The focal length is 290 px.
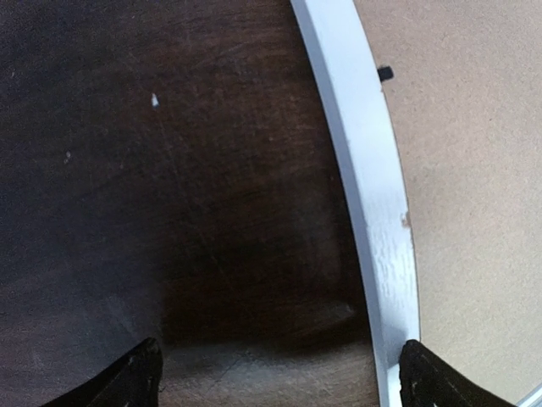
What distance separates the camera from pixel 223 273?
96 millimetres

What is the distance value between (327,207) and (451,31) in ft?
0.286

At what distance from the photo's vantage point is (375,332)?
10.1 cm

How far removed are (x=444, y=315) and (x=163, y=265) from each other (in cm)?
11.6

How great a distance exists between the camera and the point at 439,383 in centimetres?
6.4

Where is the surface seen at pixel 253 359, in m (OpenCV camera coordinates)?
(-0.010, 0.060, 0.105)

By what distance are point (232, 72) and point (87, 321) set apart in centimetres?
11.2

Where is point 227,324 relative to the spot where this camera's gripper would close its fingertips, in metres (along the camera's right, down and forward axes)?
(-0.020, -0.011, 0.007)

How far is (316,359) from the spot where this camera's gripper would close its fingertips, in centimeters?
2.2

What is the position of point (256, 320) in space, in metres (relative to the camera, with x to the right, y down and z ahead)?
(-0.008, 0.040, 0.101)

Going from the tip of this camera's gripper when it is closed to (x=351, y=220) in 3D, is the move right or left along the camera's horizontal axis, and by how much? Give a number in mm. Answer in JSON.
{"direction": "right", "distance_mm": 24}

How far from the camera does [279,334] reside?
0.339ft

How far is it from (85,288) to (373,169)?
0.374ft

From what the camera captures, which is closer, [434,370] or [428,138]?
[434,370]

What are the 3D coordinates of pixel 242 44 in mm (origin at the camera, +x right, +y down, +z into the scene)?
(-12, -55, 83)

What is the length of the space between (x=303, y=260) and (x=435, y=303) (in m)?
0.060

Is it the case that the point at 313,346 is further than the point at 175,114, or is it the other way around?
the point at 313,346

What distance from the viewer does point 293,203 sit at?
0.094 metres

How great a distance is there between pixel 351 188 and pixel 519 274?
0.356ft

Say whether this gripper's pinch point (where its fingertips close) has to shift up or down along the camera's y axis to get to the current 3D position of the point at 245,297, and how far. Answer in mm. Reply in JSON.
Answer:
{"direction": "up", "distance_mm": 22}

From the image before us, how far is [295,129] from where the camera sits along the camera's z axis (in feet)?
0.294

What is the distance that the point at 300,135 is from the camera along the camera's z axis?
0.296ft

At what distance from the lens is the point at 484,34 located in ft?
0.274

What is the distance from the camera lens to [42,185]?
84 millimetres
